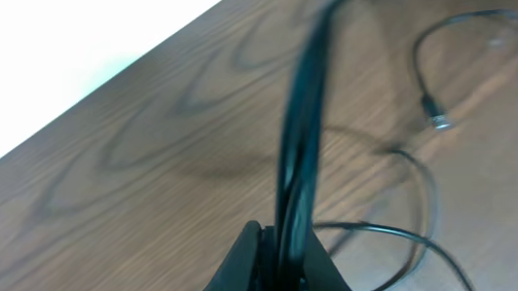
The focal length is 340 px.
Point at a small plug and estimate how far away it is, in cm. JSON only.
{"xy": [434, 110], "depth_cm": 39.5}
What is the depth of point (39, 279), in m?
0.356
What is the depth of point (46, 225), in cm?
37.8
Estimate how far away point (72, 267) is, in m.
0.358
